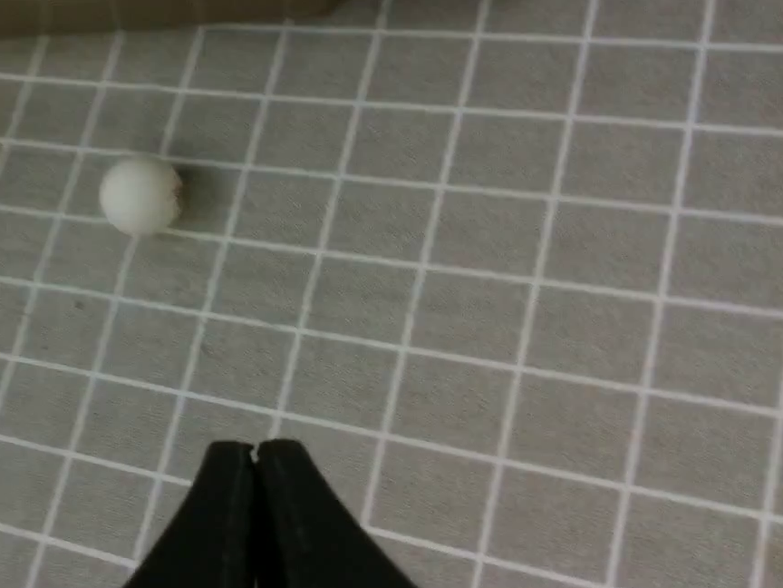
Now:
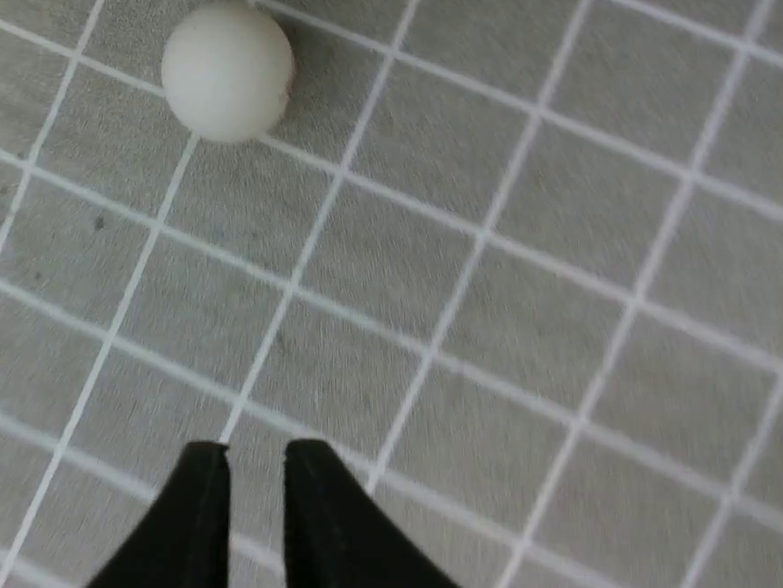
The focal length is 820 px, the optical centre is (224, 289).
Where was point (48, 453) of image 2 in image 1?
[62, 460]
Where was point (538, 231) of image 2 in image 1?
[353, 242]
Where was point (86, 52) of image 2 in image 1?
[66, 212]
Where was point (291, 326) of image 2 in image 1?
[208, 338]
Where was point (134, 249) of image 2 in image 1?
[103, 316]
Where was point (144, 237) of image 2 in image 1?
[108, 307]
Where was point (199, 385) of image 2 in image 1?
[156, 391]
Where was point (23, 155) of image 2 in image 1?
[30, 278]
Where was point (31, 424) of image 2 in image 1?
[49, 443]
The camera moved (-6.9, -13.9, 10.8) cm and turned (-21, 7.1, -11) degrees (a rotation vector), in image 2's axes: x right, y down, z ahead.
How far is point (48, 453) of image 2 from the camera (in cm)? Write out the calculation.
Same point in image 1: (62, 460)
Lens distortion: small
Corrected for the turn = (62, 460) rotated by (21, -7.1, 11) degrees = (-48, 112)
Disparity in y = 112 - 453 = -341 px
Pixels from centre = 112 - 289 = -177 px
Depth = (focal length * move down - pixels from centre * move ahead) / disparity = (820 * (-13.9) - (-177) * 10.8) / (-341) = (-11398 - (-1911.6)) / (-341) = -9486.4 / (-341) = 27.8 cm
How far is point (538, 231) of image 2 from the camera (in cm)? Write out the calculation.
Same point in image 1: (353, 242)
Lens distortion: small
Corrected for the turn = (353, 242) rotated by (21, -7.1, 11) degrees = (294, -58)
Disparity in y = -58 - 231 = -289 px
Pixels from centre = -58 - 289 = -347 px
Depth = (focal length * move down - pixels from centre * move ahead) / disparity = (820 * (-13.9) - (-347) * 10.8) / (-289) = (-11398 - (-3747.6)) / (-289) = -7650.4 / (-289) = 26.5 cm
